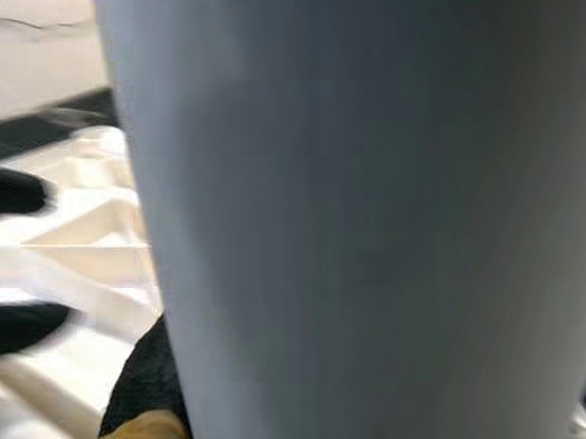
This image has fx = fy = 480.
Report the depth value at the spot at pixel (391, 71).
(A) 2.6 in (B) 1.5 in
(B) 1.5 in
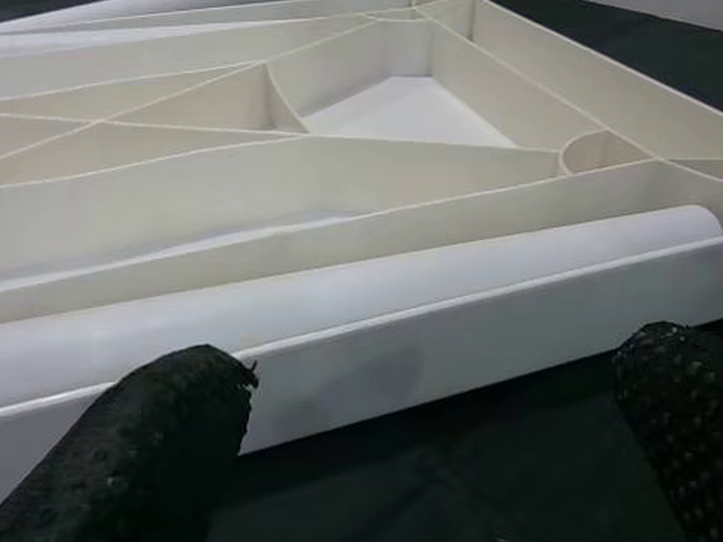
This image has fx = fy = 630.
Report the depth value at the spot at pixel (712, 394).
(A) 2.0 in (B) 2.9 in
(B) 2.9 in
